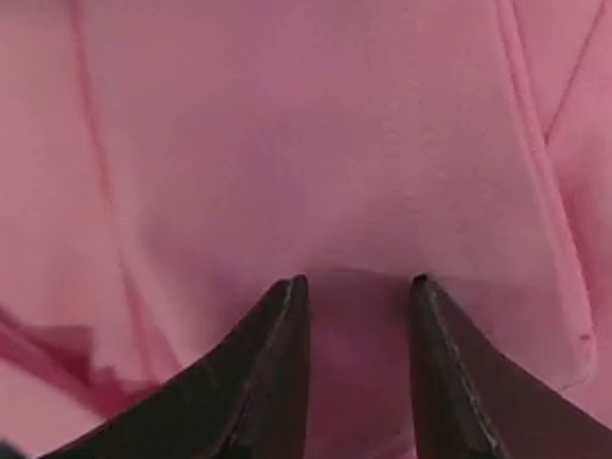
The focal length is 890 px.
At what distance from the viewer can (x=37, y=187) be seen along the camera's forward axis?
174mm

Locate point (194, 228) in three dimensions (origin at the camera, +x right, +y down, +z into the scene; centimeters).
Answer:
(-2.0, 0.0, 16.3)

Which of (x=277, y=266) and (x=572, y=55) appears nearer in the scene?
(x=572, y=55)

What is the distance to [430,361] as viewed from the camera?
11.7 centimetres

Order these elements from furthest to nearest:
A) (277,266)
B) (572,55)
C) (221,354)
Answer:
(277,266)
(572,55)
(221,354)

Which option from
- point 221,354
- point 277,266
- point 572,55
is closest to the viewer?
point 221,354

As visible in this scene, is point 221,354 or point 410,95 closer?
point 221,354

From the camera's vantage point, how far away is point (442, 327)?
4.65 inches

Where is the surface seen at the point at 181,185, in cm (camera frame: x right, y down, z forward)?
(-2.2, -0.8, 16.1)

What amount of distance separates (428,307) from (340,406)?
0.043 metres

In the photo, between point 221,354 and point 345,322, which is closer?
point 221,354

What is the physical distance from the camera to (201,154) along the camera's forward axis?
158 millimetres

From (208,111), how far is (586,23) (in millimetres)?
65

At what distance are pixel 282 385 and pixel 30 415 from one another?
9.3 cm

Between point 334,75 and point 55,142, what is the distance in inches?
2.26

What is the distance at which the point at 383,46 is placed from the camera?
0.469 feet

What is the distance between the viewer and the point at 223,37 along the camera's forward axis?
14.9cm

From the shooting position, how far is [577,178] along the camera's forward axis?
0.142 m

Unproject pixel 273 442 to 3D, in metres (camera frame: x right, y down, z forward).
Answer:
(-0.004, 0.024, 0.102)

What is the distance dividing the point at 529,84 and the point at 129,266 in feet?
0.270

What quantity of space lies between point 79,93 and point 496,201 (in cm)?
7.8

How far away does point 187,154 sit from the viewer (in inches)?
6.24

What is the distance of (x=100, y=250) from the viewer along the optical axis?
0.175 m
